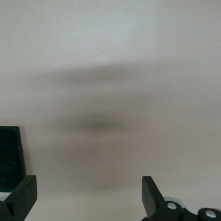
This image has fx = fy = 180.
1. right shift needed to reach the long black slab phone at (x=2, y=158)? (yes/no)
no
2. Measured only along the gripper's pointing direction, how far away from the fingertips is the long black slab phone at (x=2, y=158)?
approximately 20.5 cm
